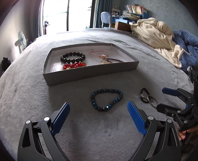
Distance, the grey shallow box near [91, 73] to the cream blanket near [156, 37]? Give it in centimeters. roughly 100.3 centimeters
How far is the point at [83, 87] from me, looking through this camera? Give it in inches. Roughly 6.4 inches.
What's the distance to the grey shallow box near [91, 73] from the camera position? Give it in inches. 7.1 inches, roughly.
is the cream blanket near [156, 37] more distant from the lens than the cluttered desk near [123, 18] No
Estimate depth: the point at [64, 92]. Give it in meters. I'd say 0.146 meters.
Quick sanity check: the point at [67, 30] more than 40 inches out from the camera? Yes
